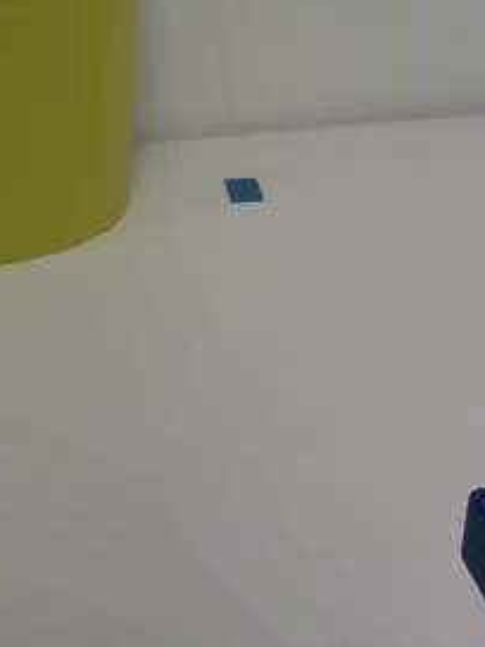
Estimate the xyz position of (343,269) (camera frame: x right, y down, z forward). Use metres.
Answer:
(0.046, -0.026, 0.447)

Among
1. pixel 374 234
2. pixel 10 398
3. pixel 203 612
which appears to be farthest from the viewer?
pixel 374 234

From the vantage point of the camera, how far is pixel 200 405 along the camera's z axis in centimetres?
34.9

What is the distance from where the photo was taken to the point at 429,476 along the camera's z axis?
1.030 feet

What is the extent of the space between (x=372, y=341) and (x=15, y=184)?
18.2 cm

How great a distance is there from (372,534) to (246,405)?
76 millimetres

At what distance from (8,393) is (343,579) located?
0.149 metres

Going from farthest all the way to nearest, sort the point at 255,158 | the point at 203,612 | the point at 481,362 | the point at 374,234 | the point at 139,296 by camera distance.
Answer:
the point at 255,158
the point at 374,234
the point at 139,296
the point at 481,362
the point at 203,612

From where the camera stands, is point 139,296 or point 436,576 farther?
point 139,296

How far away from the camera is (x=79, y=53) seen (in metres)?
0.426

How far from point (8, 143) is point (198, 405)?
16.5cm

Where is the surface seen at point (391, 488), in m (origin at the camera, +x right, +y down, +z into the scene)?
(0.046, 0.052, 0.309)

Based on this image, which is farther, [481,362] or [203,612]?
[481,362]

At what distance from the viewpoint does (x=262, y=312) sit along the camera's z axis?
0.409 metres

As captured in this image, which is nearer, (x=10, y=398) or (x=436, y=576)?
(x=436, y=576)

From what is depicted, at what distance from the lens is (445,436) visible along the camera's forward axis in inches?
13.12

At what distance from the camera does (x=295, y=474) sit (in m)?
0.314

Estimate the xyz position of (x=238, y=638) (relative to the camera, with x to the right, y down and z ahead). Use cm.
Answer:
(-0.2, 8.3, 25.4)

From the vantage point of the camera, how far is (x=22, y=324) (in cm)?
40.1

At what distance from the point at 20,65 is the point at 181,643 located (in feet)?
0.877

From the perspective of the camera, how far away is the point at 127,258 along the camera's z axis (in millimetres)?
459

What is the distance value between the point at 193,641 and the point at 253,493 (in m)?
0.062

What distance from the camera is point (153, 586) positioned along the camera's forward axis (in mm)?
270
